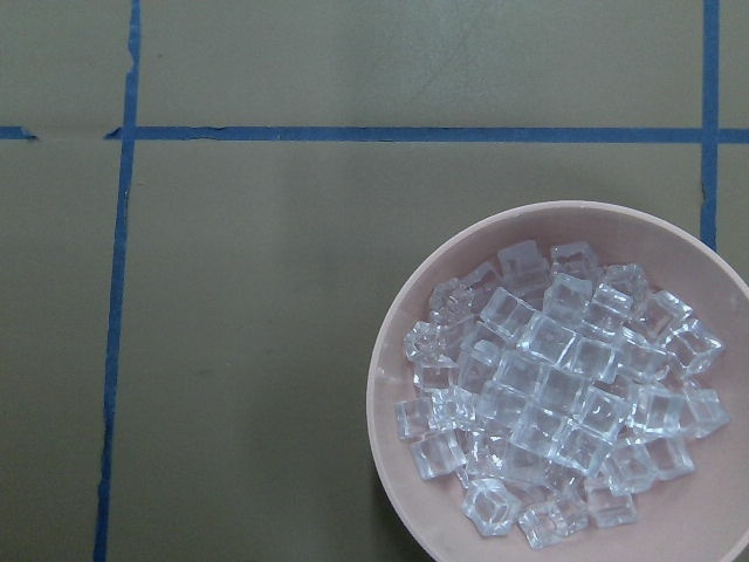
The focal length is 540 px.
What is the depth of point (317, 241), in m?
0.380
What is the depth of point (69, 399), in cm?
39.5
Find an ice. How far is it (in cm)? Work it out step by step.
Pixel: (438, 456)
Opposite edges: (416, 462), (459, 446)
Size in pixels = √((459 - 416)² + (462 - 446)²) = 46 px
True size ≈ 2.6 cm
Distance = focal length × true size / size in pixels = 540 × 2.6 / 46 = 30.5 cm
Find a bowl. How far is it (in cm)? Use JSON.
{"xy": [695, 514], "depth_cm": 28.4}
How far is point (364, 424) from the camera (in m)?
0.370
